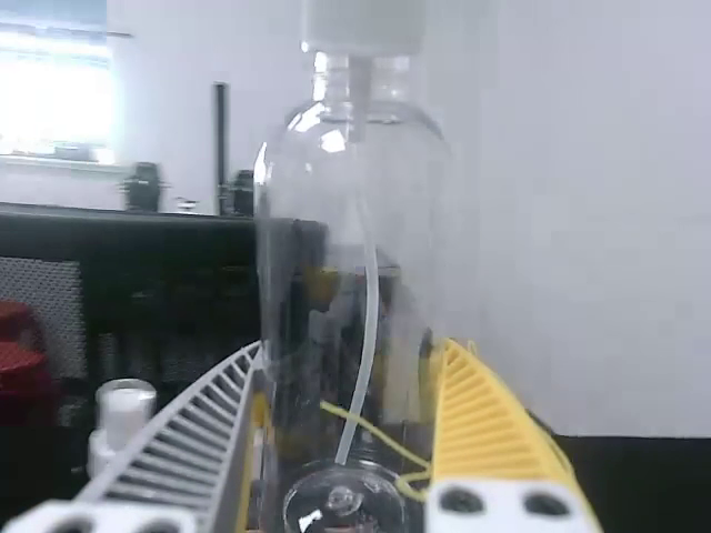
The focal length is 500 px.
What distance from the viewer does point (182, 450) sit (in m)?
0.087

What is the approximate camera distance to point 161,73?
1.742 meters

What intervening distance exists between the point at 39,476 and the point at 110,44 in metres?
1.735

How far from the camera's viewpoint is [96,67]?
1763mm

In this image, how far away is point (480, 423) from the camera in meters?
0.094

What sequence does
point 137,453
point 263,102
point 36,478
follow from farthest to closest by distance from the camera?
point 263,102
point 36,478
point 137,453

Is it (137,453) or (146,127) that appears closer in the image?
(137,453)

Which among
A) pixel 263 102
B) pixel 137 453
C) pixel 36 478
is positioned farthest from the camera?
pixel 263 102

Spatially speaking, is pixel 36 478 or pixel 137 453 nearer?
pixel 137 453

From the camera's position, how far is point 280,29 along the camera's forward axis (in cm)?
169.1

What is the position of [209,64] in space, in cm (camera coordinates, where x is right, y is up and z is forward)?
(-45.1, 66.2, 172.1)

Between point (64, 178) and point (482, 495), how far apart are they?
202.6 centimetres

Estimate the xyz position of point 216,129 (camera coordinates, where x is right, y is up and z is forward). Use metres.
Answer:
(-0.430, 0.444, 1.722)

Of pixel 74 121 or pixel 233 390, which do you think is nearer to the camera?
pixel 233 390

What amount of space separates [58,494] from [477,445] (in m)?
0.385

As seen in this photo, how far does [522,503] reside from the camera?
7.3cm

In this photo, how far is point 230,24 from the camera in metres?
1.706

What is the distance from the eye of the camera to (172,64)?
173.5cm

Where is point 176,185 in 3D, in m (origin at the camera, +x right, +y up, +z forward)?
(-0.582, 0.259, 1.772)

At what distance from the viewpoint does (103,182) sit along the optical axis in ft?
5.886

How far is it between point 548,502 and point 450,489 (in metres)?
0.014

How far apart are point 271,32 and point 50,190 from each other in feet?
3.148

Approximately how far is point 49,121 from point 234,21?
75.4cm
